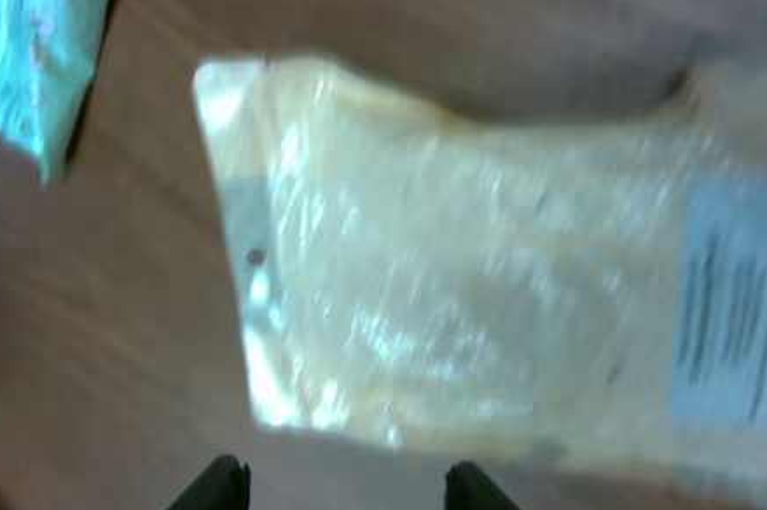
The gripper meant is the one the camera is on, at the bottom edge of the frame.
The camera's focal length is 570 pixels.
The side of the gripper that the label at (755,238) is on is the right.
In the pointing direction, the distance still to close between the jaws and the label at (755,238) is 10.0 cm.
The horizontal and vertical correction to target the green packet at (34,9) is 14.8 cm to the left and 7.7 cm up.
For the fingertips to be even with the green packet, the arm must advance 20.7 cm.
